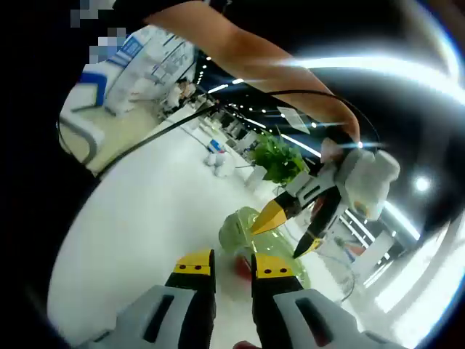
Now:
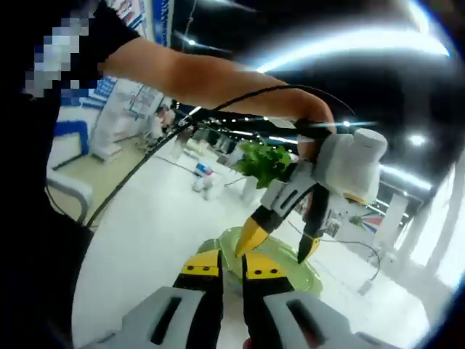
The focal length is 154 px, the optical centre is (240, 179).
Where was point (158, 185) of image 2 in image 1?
[173, 150]
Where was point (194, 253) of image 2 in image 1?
[201, 223]
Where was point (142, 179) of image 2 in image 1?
[159, 140]
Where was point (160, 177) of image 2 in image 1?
[175, 143]
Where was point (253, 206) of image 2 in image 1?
[254, 194]
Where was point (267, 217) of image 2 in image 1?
[290, 203]
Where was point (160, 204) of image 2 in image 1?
[174, 168]
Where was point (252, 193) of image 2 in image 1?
[257, 182]
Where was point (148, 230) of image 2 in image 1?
[161, 190]
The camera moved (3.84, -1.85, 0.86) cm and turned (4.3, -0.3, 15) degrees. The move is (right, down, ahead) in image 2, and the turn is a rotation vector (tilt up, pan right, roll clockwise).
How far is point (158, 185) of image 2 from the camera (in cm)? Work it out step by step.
In image 1: (173, 150)
Lens distortion: too large to triangulate
Depth ≈ 40.7 cm
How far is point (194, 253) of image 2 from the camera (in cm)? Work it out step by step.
In image 1: (201, 223)
Lens distortion: too large to triangulate
Depth ≈ 23.3 cm
